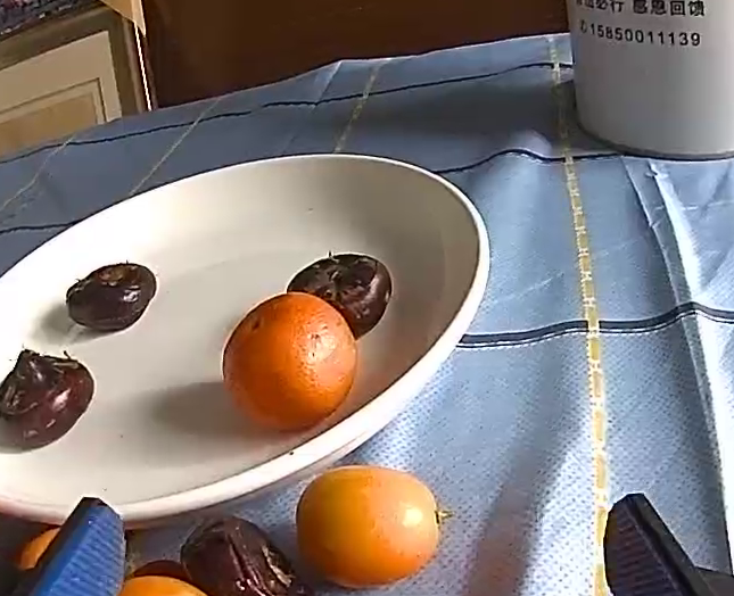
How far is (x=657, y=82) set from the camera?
359 millimetres

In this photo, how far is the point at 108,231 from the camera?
382 mm

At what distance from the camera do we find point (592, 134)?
1.382 ft

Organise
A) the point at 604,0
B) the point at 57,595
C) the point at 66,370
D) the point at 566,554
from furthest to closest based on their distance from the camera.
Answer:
the point at 604,0
the point at 66,370
the point at 566,554
the point at 57,595

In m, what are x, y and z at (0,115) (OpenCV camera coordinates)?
(-0.734, -0.371, 1.238)

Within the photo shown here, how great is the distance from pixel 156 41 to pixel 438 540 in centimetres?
121.0

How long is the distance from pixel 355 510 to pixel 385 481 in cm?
1.2

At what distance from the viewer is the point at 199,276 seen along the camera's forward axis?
35.7cm

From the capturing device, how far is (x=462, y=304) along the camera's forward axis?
238 millimetres

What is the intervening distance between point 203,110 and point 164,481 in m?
0.461

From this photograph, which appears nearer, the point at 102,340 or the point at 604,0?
the point at 102,340

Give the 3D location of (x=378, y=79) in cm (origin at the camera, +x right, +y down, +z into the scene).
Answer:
(1.0, -19.1, 59.1)

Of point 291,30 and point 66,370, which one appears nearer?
point 66,370

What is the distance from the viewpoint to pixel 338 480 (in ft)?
0.631

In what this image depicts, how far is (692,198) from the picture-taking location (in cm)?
33.6

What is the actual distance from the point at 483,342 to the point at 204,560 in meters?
0.149

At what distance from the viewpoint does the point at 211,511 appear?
19.4 cm

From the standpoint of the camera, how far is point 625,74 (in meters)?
0.370

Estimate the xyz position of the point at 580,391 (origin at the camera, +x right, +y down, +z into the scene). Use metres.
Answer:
(0.077, 0.033, 0.242)

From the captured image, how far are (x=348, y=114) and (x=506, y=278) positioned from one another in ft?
0.904

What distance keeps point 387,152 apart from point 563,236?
165 millimetres

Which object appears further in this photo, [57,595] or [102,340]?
[102,340]

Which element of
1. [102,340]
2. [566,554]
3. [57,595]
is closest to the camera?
[57,595]
